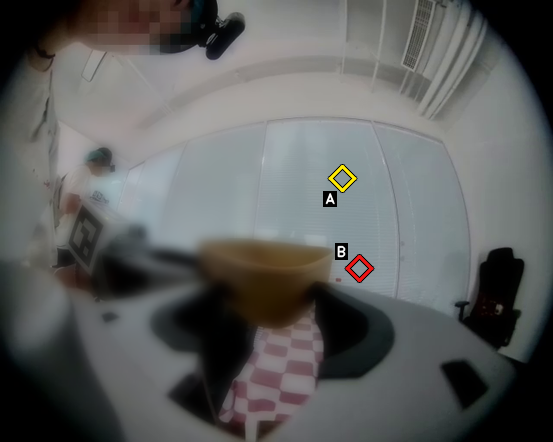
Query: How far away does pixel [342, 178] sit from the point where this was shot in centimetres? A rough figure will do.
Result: 90 cm
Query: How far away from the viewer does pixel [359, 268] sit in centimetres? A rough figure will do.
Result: 75 cm
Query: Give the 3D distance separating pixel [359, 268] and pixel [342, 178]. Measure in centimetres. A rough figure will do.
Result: 66 cm
